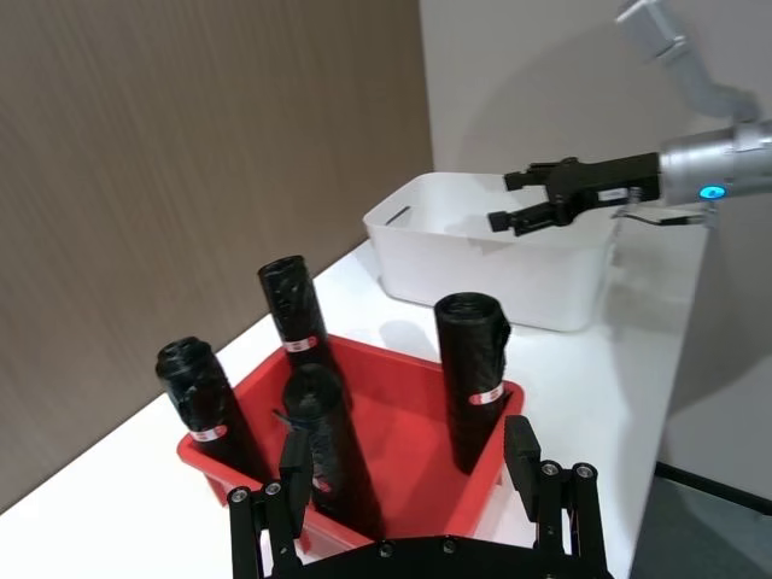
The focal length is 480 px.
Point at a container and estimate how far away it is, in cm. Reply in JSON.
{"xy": [425, 493], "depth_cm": 39.2}
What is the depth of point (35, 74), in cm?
39.9
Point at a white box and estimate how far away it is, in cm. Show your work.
Pixel: (438, 247)
Opposite edges: (363, 218), (605, 270)
Apparent span = sqrt((605 - 363)^2 + (270 - 218)^2) = 248 px
Real span ≈ 29.1 cm
Depth = focal length * real span / apparent span = 480 * 29.1 / 248 = 56.3 cm
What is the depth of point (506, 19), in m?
0.765
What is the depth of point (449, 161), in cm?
94.5
